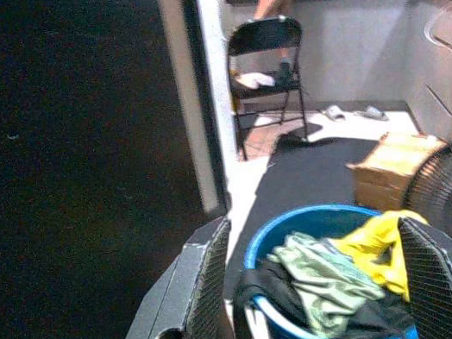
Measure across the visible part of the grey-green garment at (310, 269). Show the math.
True size ≈ 16.5 cm
Edge pixels: (285, 241), (351, 315)
Apparent size = √((351 − 285)² + (315 − 241)²) = 99 px
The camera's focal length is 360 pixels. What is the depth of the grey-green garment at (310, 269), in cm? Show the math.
Distance = focal length × true size / apparent size = 360 × 16.5 / 99 = 60.0 cm
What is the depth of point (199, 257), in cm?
8.5
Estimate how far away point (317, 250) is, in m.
0.616
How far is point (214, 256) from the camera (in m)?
0.091
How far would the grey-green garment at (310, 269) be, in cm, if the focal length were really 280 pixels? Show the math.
Distance = focal length × true size / apparent size = 280 × 16.5 / 99 = 46.7 cm
